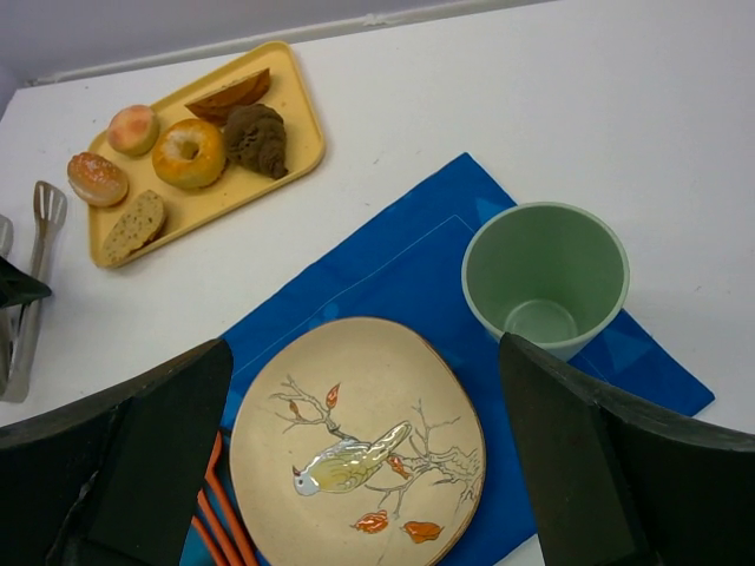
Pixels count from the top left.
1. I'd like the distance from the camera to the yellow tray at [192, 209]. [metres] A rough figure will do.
0.53
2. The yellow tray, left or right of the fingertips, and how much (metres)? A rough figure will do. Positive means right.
-0.20
